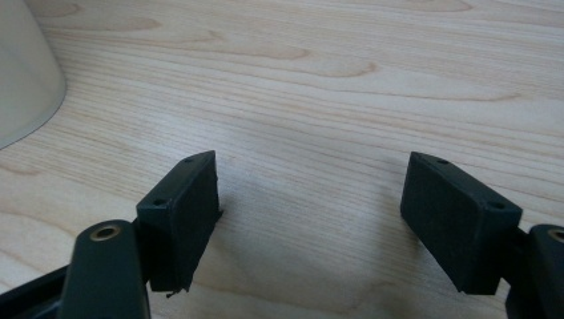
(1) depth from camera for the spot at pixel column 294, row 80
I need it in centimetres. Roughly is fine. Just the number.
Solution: 14
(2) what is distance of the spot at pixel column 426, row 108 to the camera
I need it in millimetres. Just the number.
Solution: 127
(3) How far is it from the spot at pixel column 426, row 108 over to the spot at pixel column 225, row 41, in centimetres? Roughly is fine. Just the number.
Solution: 10
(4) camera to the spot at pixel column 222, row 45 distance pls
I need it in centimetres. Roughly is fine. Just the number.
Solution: 15
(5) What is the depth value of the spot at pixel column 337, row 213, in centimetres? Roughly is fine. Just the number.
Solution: 10
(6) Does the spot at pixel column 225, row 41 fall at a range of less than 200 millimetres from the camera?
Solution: Yes.
